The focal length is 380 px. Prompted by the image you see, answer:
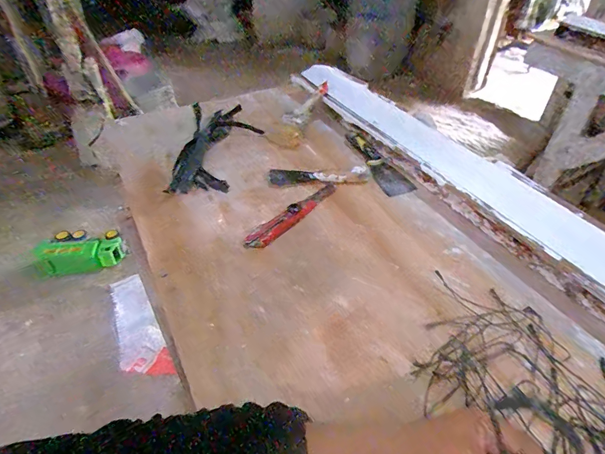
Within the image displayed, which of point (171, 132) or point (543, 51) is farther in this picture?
point (543, 51)

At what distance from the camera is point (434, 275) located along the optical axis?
51.4 cm

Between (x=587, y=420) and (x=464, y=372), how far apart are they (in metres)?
0.115

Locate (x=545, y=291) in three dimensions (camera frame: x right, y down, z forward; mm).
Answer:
(313, 83, 504)

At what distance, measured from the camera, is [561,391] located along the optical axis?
41.0cm

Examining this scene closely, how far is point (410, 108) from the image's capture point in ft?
8.899

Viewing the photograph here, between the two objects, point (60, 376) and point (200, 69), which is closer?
point (200, 69)

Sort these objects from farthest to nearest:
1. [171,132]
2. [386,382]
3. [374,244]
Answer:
[171,132]
[374,244]
[386,382]

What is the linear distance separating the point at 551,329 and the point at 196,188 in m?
0.536

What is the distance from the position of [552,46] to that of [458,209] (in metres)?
0.979

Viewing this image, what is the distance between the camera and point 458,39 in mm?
2474

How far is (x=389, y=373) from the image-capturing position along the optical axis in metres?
0.421

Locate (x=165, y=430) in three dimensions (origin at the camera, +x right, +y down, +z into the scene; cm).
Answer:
(-12.1, 18.0, 34.0)

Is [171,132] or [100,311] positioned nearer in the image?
[171,132]

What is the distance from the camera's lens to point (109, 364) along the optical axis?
4.084 feet

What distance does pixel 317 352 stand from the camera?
17.30 inches

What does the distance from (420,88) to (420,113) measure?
0.183 meters

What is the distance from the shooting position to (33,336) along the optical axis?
128.8cm

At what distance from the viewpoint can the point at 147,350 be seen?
1284 millimetres

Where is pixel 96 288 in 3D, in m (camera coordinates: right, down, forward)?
(-0.794, 0.238, 1.454)

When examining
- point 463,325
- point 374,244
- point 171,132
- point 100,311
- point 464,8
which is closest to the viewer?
point 463,325

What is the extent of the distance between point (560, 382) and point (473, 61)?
2.560 meters

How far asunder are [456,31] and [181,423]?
2.805 m
